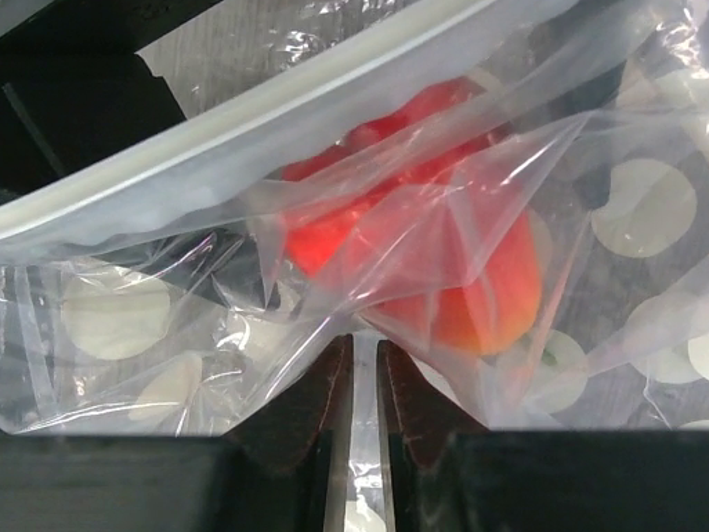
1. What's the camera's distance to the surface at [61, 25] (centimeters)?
about 10.6 centimetres
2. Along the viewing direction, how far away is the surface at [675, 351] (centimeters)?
about 16.1 centimetres
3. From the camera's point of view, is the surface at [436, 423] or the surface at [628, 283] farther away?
the surface at [628, 283]
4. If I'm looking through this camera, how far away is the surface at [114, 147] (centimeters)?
about 12.2 centimetres
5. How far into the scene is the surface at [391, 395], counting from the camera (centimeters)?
about 10.0 centimetres
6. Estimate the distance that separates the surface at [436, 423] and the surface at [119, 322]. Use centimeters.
about 14.4 centimetres
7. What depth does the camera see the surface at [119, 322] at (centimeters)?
about 19.3 centimetres
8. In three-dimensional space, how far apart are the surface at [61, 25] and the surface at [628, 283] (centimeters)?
about 15.7 centimetres
